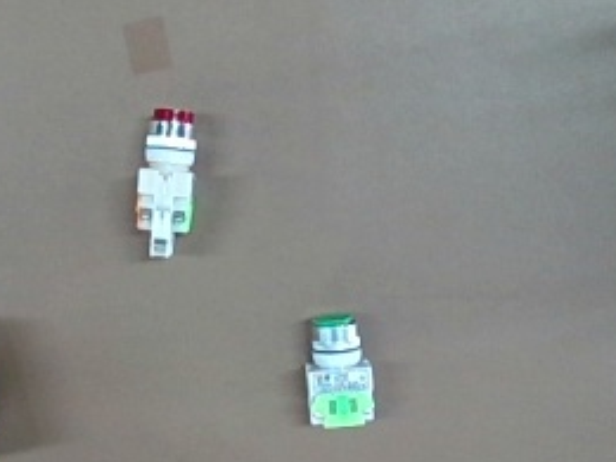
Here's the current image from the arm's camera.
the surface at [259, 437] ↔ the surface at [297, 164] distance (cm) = 17
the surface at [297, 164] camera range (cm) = 55
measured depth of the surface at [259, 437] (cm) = 56
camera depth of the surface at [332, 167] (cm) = 55
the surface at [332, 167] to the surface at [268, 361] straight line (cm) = 12
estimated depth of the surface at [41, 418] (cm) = 54
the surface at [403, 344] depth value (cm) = 56
